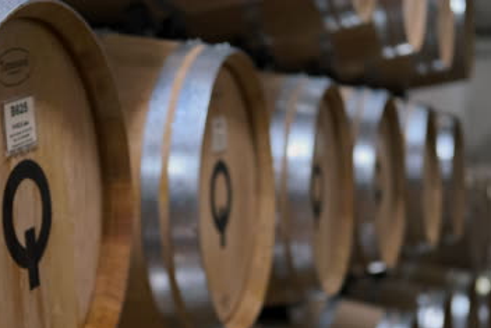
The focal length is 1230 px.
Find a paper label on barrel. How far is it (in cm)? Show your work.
Pixel: (20, 124)
Endpoints: (18, 152), (23, 98)
Size in the image = sqrt((23 - 18)**2 + (152 - 98)**2) = 54 px
Physical size ~ 8.8 cm
Distance = focal length * physical size / size in the image = 1230 * 8.8 / 54 = 200.4 cm
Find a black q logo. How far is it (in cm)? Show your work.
Pixel: (31, 239)
Endpoints: (25, 161), (29, 289)
Size in the image = sqrt((29 - 25)**2 + (289 - 161)**2) = 128 px
Physical size ~ 21.0 cm
Distance = focal length * physical size / size in the image = 1230 * 21.0 / 128 = 201.8 cm
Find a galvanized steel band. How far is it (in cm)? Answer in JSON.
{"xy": [154, 193], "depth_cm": 240.9}
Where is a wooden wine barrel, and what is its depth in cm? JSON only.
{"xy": [194, 190], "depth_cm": 239.8}
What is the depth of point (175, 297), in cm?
244.8
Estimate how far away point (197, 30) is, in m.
3.023
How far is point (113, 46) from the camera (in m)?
2.565
